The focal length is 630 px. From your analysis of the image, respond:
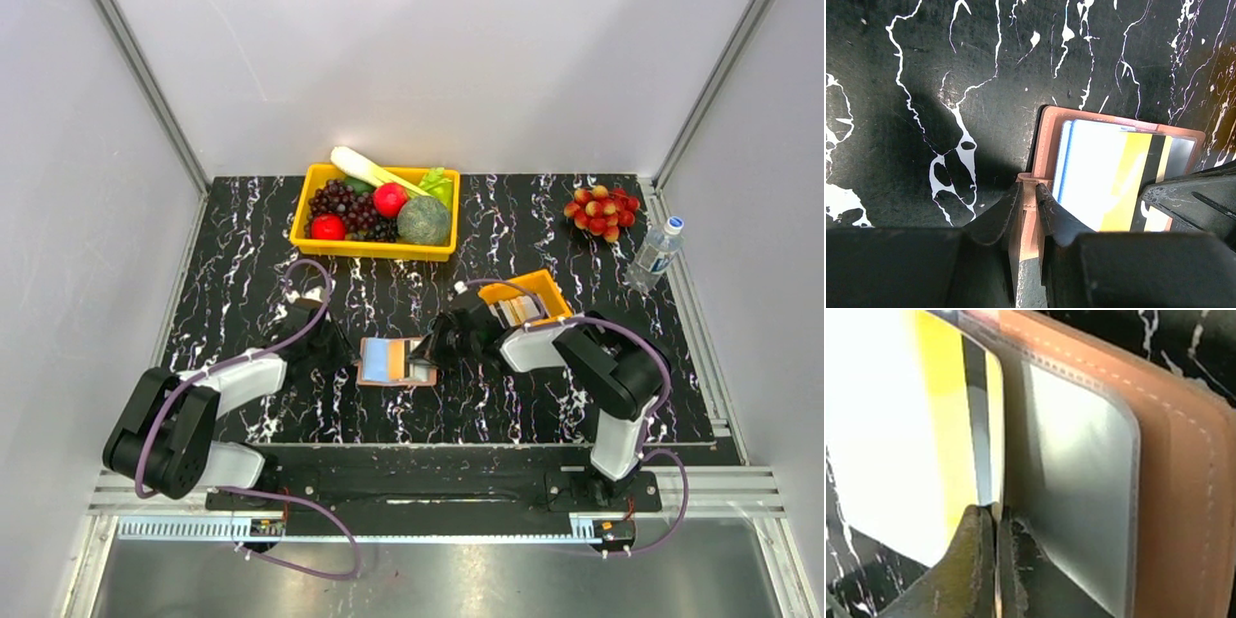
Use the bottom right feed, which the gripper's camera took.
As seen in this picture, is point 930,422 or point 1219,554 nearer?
point 1219,554

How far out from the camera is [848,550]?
0.304 m

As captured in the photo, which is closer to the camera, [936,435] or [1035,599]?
[1035,599]

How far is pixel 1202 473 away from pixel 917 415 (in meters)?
0.089

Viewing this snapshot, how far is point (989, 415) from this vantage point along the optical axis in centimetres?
14.6

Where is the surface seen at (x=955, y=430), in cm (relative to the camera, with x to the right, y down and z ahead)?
(-2.0, -0.9, 16.2)

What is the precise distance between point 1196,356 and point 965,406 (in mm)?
68

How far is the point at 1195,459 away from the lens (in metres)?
0.105

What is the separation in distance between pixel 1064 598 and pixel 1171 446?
1.34 inches

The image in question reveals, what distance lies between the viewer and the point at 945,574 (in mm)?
101

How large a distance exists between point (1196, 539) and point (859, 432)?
4.59 inches

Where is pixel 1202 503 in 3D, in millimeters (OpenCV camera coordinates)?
(29, 7, 108)

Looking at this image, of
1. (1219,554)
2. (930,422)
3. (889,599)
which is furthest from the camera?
(889,599)

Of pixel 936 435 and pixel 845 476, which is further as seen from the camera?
pixel 845 476

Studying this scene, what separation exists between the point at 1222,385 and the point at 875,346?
10.2cm

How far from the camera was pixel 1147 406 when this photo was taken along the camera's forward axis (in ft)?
0.357

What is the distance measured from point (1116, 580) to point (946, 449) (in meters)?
0.062

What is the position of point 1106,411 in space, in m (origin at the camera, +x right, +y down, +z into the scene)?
(0.014, -0.010, 0.115)

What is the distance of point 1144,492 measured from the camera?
0.117 metres

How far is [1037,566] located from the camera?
0.105m

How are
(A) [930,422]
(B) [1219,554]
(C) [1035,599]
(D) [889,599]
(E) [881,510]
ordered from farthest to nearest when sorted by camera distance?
(D) [889,599] > (E) [881,510] > (A) [930,422] > (B) [1219,554] > (C) [1035,599]

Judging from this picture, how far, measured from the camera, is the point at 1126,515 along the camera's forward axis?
12.1 cm

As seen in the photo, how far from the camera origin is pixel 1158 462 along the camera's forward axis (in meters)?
0.112
